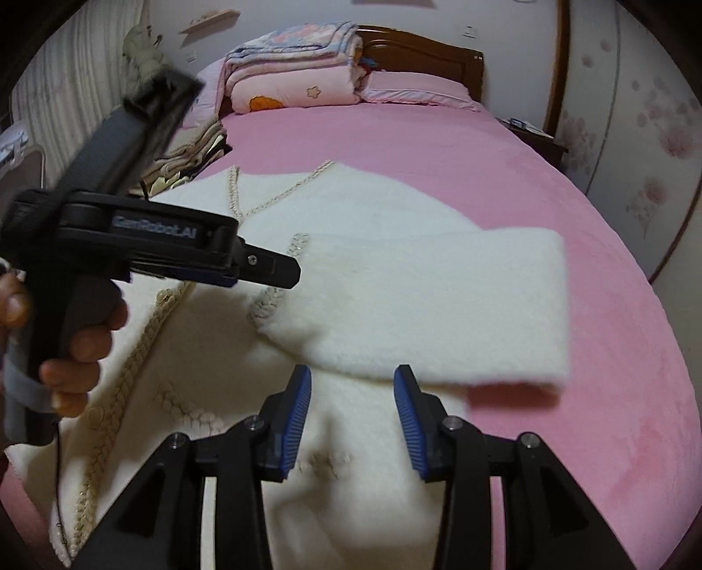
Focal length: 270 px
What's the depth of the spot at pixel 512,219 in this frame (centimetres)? 31.2
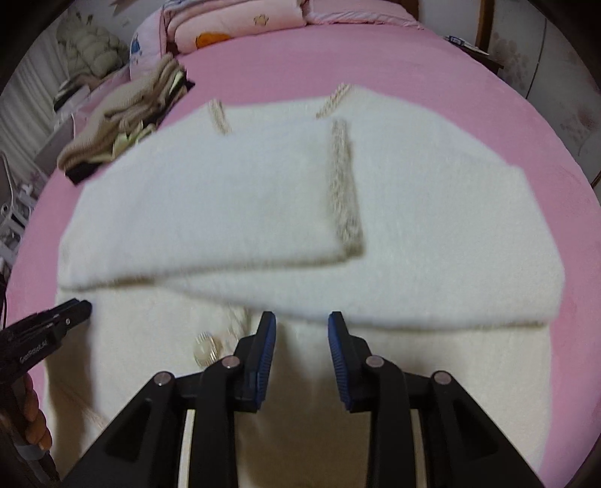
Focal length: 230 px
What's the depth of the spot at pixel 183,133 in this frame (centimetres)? 23.4
